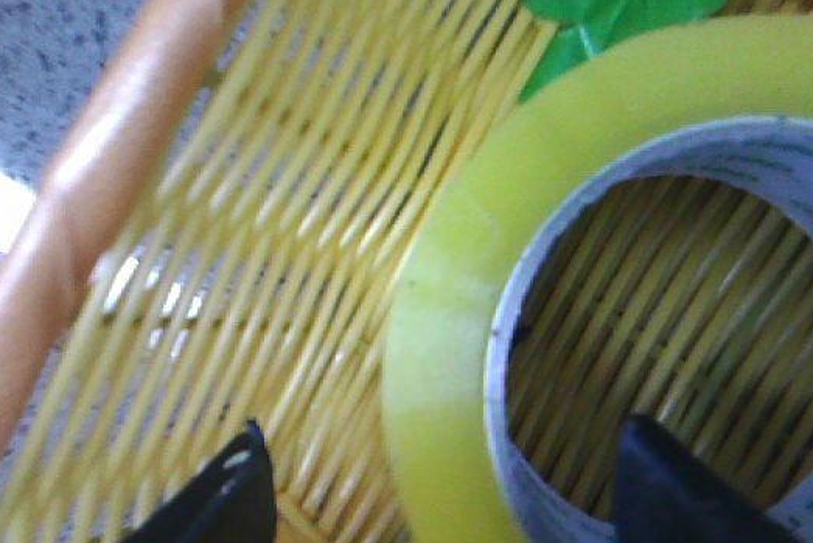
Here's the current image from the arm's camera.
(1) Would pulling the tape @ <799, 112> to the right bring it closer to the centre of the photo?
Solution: no
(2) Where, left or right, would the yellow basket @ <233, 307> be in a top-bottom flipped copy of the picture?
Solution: left
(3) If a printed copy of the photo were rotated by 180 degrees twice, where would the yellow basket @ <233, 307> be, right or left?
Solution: left
